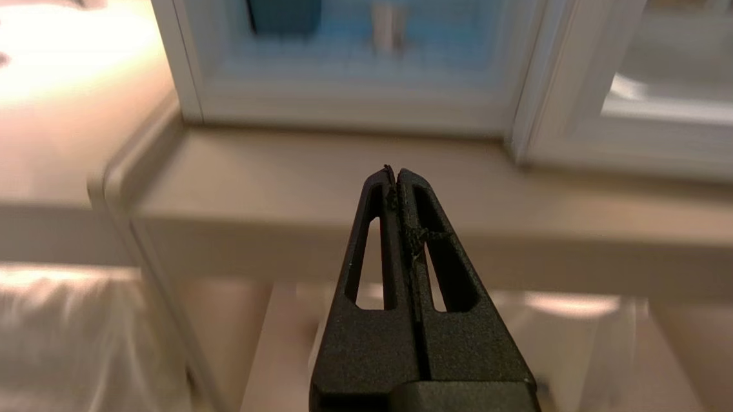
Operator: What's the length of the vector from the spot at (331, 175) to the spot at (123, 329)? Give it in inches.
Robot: Just about 19.6 in.
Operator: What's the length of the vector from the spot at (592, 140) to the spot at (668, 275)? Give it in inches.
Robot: Just about 5.7 in.
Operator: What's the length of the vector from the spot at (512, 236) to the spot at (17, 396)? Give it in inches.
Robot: Just about 34.2 in.
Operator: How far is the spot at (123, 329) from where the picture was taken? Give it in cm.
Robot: 66.6 cm.
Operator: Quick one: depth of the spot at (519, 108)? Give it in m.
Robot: 0.417 m from the camera.
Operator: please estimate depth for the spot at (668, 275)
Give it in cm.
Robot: 39.0 cm from the camera.
